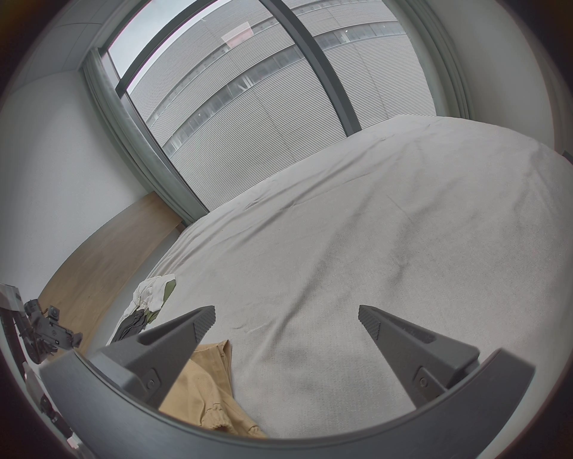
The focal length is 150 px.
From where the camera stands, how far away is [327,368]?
0.358 ft

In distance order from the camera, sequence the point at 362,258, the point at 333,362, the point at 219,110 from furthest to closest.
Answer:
the point at 219,110
the point at 362,258
the point at 333,362

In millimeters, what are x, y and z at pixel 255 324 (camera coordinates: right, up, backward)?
(-41, -129, -191)

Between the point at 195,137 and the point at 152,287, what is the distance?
1.088m

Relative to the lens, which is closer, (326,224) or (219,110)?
(326,224)

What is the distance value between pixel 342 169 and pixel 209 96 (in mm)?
1126

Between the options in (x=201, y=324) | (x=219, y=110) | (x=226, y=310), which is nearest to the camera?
(x=201, y=324)

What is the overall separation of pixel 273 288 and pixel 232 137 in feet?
3.760

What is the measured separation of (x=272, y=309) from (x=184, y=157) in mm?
1390

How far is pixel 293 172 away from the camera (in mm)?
731

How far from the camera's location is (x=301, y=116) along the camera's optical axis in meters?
0.910

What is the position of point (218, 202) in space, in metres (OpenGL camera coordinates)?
(-0.587, 0.250, -1.270)

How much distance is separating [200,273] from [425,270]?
503mm

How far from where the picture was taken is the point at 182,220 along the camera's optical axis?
1.274 metres

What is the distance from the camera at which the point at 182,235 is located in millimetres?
1105

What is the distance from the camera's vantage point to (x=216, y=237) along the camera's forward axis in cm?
56.7

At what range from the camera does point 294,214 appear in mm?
378

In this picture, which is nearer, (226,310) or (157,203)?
(226,310)

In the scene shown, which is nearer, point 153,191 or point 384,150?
point 384,150

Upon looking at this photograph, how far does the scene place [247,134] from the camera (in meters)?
0.979

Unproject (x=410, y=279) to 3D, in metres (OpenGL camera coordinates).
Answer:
(0.131, -0.051, -0.129)

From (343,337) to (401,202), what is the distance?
0.219 m

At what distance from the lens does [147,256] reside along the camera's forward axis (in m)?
0.893
